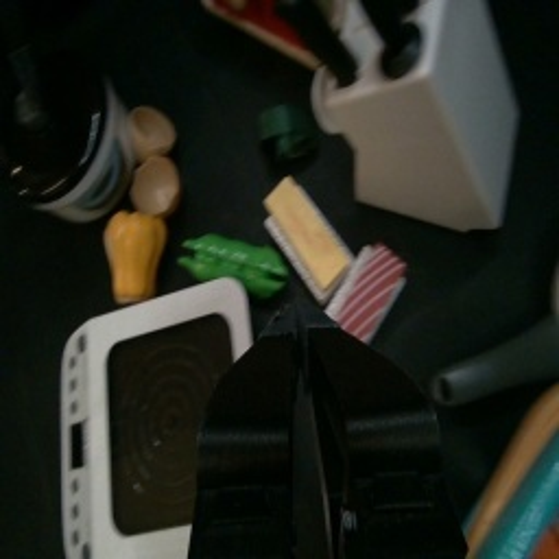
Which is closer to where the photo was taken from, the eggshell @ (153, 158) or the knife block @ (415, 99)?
The knife block
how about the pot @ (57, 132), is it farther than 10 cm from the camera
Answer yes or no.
Yes
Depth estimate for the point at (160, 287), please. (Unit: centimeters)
Roughly 30.7 cm
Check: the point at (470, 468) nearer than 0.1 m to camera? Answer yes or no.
No
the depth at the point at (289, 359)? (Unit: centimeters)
Roughly 9.8 cm
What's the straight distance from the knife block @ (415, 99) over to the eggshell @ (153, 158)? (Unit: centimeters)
Roughly 22.1 cm
